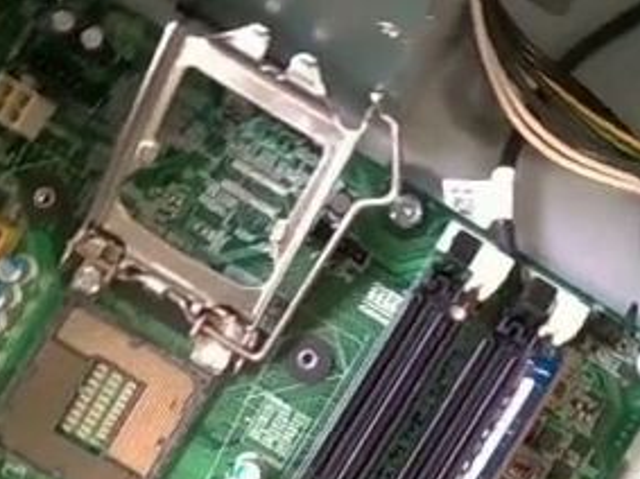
Prompt: Depth to the spot at pixel (16, 346), please. Report lengths in m.
Response: The depth is 0.217m.

Prompt: What's the camera depth reading for the spot at pixel (417, 398), in m?
Response: Estimated at 0.210m.

Prompt: Need to know the nearer one: the spot at pixel (466, 55) or the spot at pixel (557, 312).
Response: It looks like the spot at pixel (557, 312) is nearer.

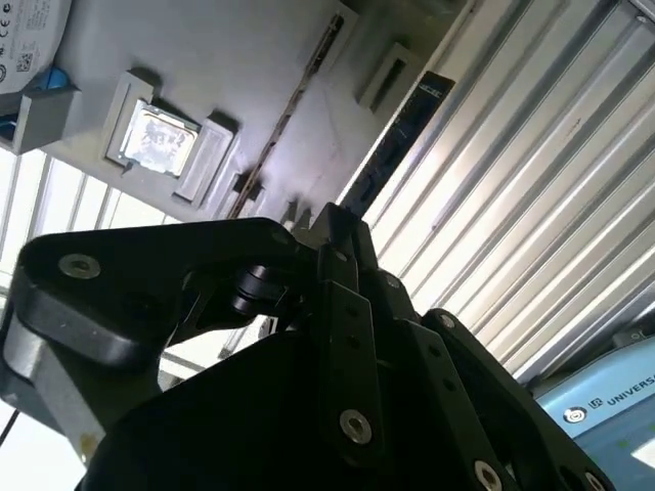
Prompt: Depth to the spot at pixel (543, 324), please. Report lengths in m.
Response: The depth is 0.309m.

Prompt: What's the camera depth reading for the spot at pixel (22, 134), in m?
Response: Estimated at 0.200m.

Prompt: Need to know the nearer one: the spot at pixel (442, 276) or the spot at pixel (306, 235).
Response: It looks like the spot at pixel (306, 235) is nearer.

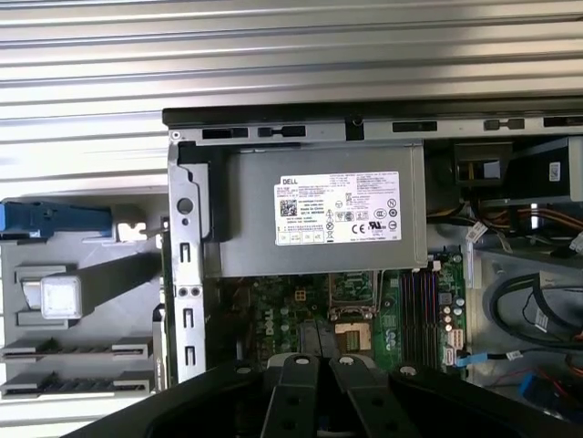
Prompt: Depth to the spot at pixel (237, 382), please. Report lengths in m.
Response: The depth is 0.101m.

Prompt: What's the camera depth reading for the spot at pixel (469, 88), in m?
Response: Estimated at 0.376m.

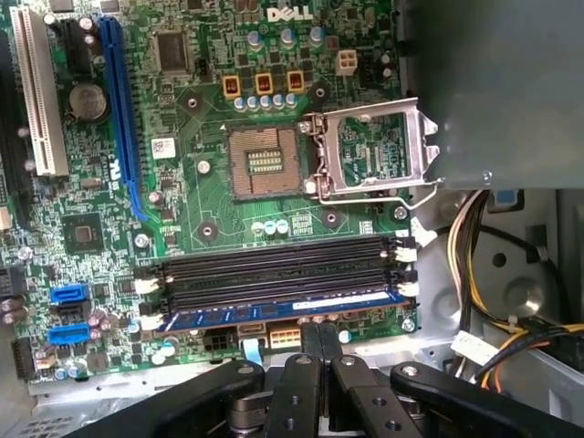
Prompt: Depth to the spot at pixel (93, 234), please. Report lengths in m.
Response: The depth is 0.208m.

Prompt: What's the camera depth reading for the spot at pixel (383, 147), in m?
Response: Estimated at 0.217m.

